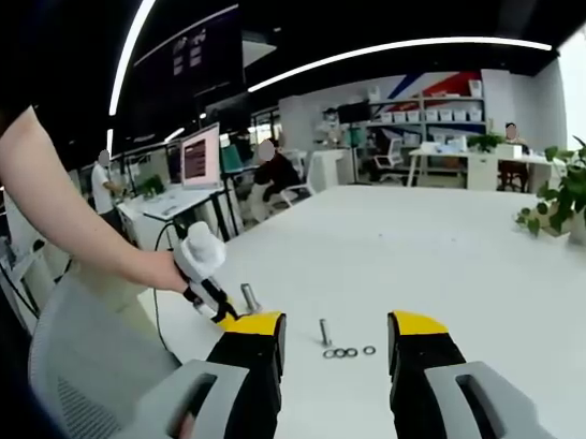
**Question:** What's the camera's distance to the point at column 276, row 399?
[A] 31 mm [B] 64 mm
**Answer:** B

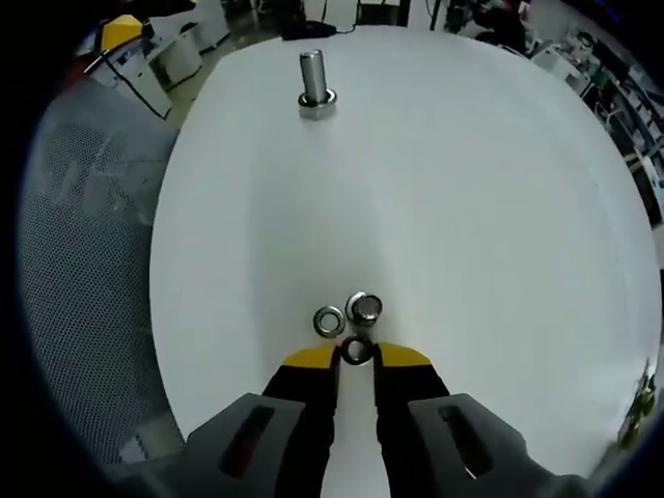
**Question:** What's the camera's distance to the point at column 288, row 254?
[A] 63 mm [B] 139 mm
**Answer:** B

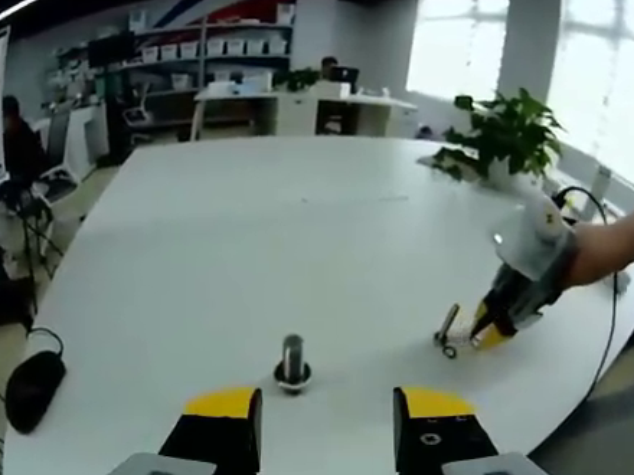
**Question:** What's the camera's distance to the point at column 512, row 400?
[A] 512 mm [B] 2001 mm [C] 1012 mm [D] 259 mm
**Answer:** D

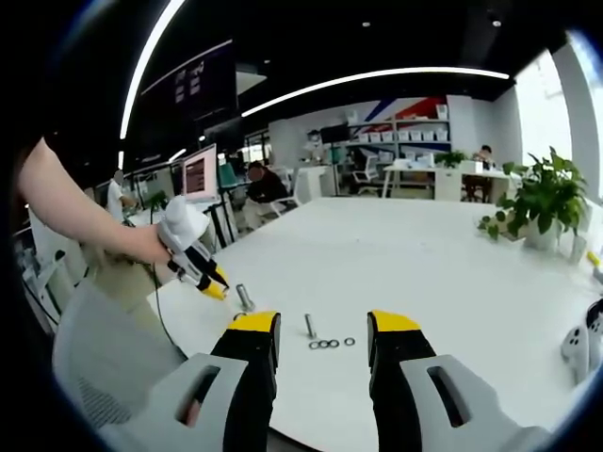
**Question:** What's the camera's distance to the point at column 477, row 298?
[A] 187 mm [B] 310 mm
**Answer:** B

